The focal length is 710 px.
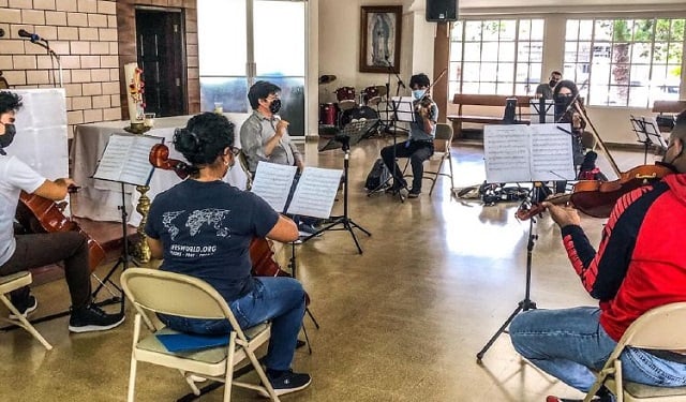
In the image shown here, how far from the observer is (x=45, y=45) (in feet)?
19.6

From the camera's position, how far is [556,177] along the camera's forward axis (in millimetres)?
3605

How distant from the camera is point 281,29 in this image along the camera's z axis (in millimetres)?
10578

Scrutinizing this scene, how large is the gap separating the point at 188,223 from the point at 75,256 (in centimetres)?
136

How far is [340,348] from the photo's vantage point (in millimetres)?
3404

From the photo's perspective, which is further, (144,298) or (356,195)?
(356,195)

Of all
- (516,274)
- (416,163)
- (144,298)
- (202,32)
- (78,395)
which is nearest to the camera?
(144,298)

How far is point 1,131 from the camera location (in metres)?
3.23

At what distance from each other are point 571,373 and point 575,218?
1.76ft

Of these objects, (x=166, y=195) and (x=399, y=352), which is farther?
(x=399, y=352)

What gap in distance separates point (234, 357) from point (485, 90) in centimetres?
1035

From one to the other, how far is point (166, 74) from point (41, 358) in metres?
6.12

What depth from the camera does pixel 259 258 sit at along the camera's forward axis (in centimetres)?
301

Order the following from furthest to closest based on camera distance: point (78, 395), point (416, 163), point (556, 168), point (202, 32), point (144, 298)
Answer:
1. point (202, 32)
2. point (416, 163)
3. point (556, 168)
4. point (78, 395)
5. point (144, 298)

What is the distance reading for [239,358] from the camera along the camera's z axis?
7.90 feet

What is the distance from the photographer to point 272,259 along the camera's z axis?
306 cm

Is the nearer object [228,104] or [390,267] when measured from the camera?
[390,267]

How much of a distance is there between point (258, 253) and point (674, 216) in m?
1.68

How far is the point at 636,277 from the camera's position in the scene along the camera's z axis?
78.4 inches

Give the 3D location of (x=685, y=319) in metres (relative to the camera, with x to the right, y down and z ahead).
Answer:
(0.93, 0.32, 1.93)

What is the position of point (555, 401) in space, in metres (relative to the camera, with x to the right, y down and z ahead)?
(0.82, 0.77, 2.73)

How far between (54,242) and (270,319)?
133 centimetres

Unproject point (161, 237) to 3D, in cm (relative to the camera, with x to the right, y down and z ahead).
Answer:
(-64, 13, 250)
